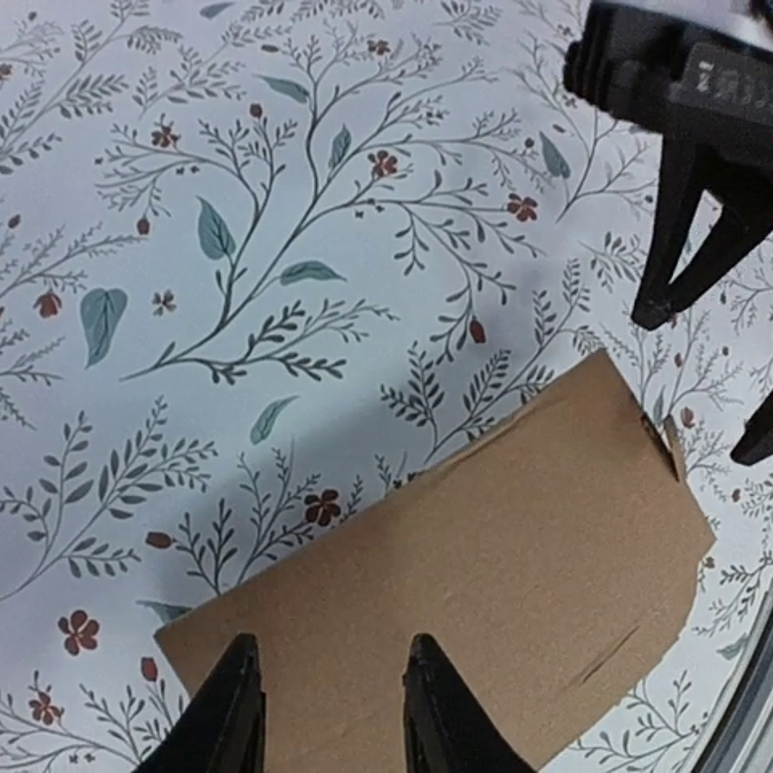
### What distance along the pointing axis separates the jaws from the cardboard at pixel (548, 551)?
2.3 inches

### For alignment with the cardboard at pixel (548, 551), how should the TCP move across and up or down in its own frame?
2.6 inches right, then 1.2 inches down

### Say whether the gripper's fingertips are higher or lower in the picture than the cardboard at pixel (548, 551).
lower

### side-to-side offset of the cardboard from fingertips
2.6 inches right

